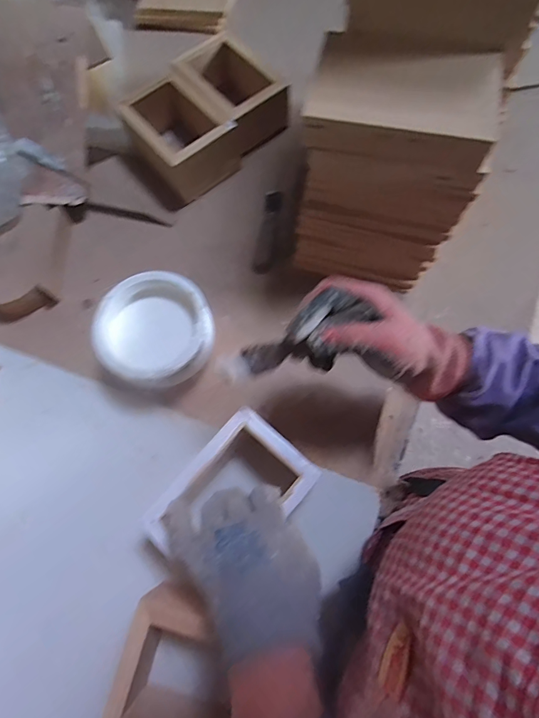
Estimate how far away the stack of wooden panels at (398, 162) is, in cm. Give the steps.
Edge pixels: (396, 49), (396, 291)
True size across the line of sight ~ 25.3 cm
Apparent size = 291 - 49 = 242 px
Focal length ~ 400 px
Distance = focal length * true size / apparent size = 400 * 25.3 / 242 = 41.8 cm
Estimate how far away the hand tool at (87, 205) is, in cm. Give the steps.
Edge pixels: (16, 140), (164, 227)
True size across the line of sight ~ 24.0 cm
Apparent size = sqrt((164 - 16)**2 + (227 - 140)**2) = 172 px
Distance = focal length * true size / apparent size = 400 * 24.0 / 172 = 55.8 cm
